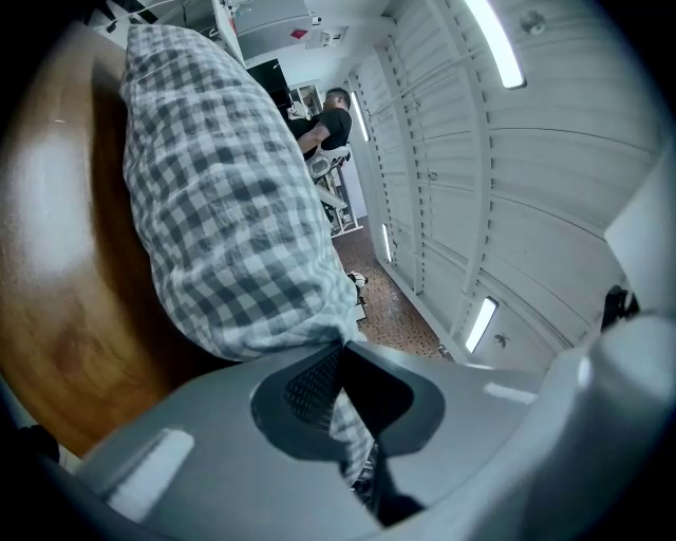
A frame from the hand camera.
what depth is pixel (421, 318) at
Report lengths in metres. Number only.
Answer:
3.09
